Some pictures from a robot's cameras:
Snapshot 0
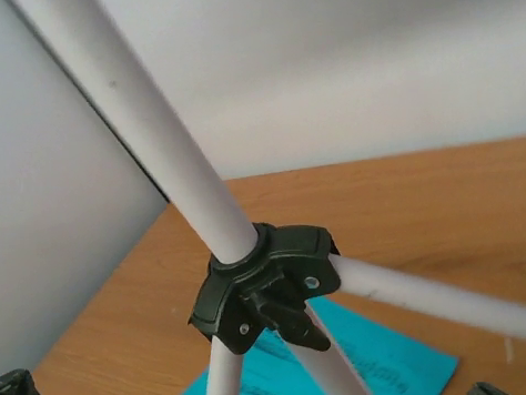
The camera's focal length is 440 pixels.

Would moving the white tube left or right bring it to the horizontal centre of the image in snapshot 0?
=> left
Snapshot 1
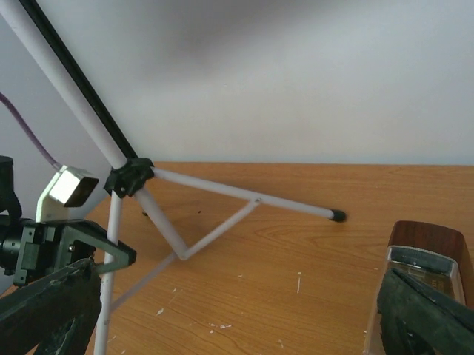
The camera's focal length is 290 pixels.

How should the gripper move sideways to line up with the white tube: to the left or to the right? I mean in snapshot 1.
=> left
